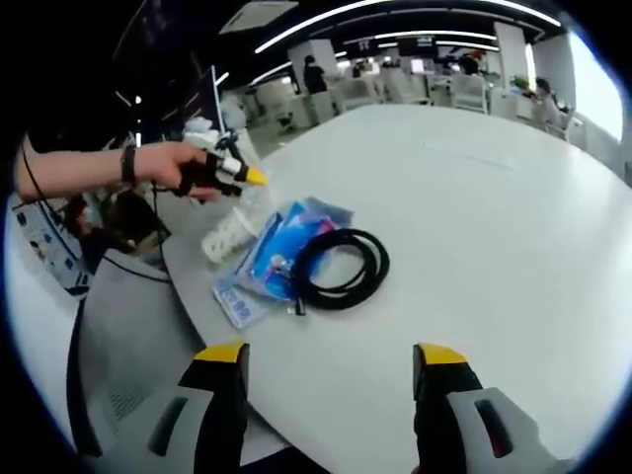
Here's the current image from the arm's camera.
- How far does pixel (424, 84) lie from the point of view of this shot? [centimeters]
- 218.8 centimetres
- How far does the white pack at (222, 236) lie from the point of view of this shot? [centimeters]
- 29.0 centimetres
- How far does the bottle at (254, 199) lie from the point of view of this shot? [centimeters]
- 45.2 centimetres
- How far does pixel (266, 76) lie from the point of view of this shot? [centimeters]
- 332.1 centimetres
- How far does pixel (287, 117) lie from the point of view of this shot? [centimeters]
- 353.0 centimetres
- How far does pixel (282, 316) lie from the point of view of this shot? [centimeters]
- 22.6 centimetres
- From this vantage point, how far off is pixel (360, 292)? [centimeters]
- 20.7 centimetres
